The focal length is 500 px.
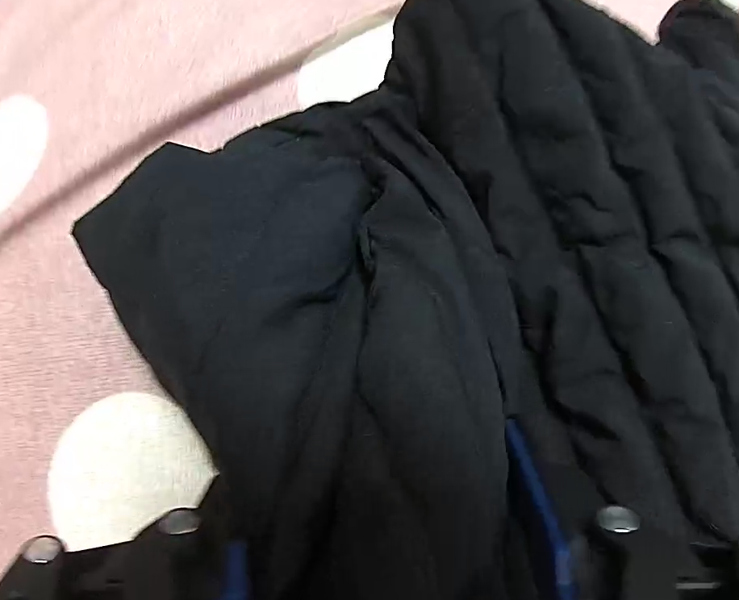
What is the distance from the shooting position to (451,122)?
0.494 ft

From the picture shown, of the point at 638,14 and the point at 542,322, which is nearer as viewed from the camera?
the point at 542,322

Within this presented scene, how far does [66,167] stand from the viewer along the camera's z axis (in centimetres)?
18.9

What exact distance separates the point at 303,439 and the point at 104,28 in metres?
0.242

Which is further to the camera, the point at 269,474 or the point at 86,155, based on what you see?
the point at 86,155

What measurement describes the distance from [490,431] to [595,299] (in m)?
0.065

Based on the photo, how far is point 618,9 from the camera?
22.9 centimetres

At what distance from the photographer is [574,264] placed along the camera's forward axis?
0.150 meters

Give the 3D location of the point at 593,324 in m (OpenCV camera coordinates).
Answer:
(0.070, 0.008, 0.144)

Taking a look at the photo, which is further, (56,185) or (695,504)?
(56,185)

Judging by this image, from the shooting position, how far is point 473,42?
0.511ft

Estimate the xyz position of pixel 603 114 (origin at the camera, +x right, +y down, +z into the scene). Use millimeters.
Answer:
(84, -68, 157)

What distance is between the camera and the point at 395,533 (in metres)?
0.097

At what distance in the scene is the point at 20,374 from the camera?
157 mm

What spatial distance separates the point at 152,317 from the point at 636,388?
14.4 centimetres

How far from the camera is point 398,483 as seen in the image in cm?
10.1

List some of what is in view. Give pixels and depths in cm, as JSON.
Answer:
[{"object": "large black quilted jacket", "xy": [685, 256], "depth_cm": 15.2}]

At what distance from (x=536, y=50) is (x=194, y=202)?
0.407 ft
